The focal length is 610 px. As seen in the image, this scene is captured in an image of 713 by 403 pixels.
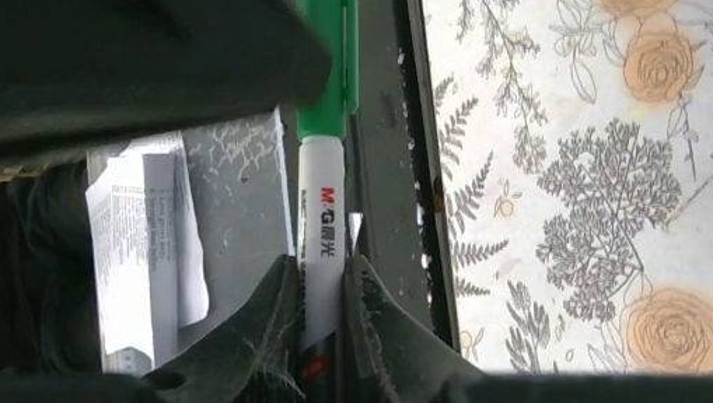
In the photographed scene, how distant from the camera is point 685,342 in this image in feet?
0.776

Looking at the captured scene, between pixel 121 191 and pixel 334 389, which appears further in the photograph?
pixel 121 191

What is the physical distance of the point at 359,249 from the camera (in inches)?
14.65

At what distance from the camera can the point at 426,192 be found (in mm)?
335

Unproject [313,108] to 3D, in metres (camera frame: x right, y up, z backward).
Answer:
(-0.010, 0.021, -0.135)

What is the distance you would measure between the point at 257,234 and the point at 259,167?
0.052m

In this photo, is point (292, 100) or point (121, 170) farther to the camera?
point (121, 170)

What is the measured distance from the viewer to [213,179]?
511 millimetres

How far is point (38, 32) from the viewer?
0.079 m

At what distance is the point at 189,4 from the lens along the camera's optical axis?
3.84 inches

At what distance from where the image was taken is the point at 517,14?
0.285m

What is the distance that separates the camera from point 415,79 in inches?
13.40

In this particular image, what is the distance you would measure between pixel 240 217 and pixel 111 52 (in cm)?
39.9

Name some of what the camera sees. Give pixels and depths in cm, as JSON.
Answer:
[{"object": "marker", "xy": [321, 200], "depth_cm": 13.2}]

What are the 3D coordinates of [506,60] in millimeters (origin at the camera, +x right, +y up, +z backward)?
(71, 67, -291)

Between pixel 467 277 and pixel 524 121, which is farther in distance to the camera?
pixel 467 277

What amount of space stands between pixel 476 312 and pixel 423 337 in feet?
0.742

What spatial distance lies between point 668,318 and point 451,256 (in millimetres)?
109
